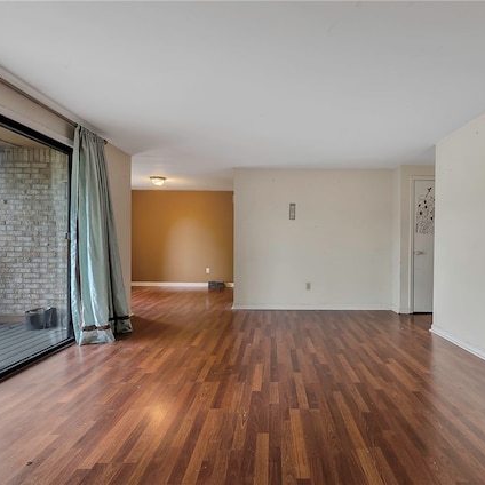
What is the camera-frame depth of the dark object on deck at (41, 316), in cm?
354.7
